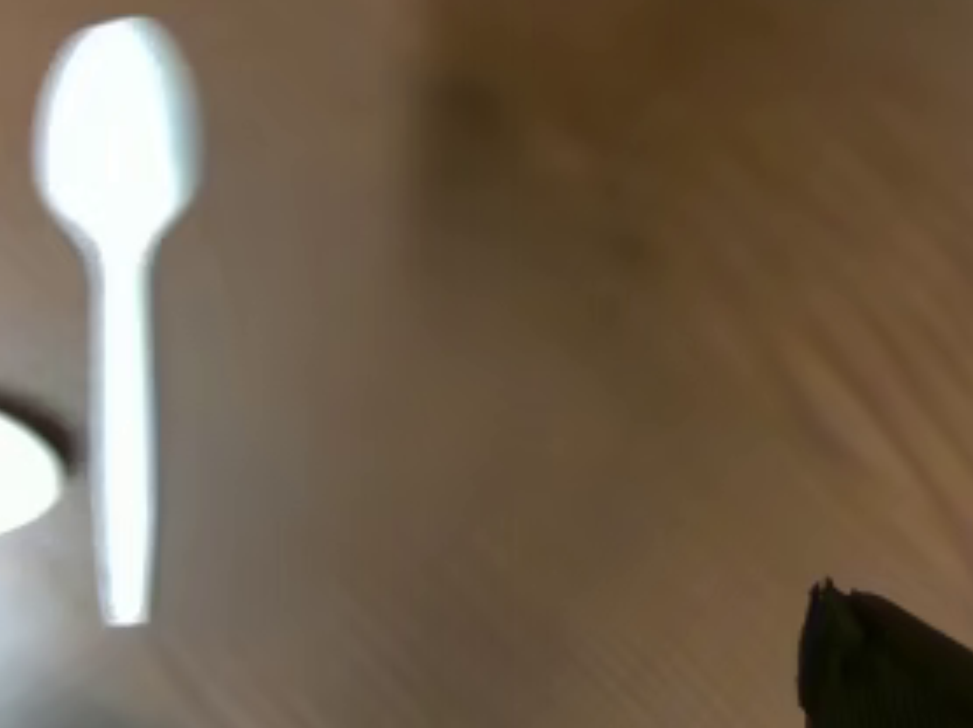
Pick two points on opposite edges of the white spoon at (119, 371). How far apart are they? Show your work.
Real span ≈ 16.9 cm
Edge pixels: (119, 22), (119, 624)
Span in pixels = 624 - 22 = 602 px
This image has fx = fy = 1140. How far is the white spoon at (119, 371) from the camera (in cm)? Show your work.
Depth = focal length × real span / span in pixels = 1140 × 16.9 / 602 = 32.0 cm
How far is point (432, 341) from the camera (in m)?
0.329
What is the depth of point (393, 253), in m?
0.328
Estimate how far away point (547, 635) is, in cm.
33.0
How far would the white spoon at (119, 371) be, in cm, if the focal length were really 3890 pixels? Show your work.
Depth = focal length × real span / span in pixels = 3890 × 16.9 / 602 = 109.2 cm
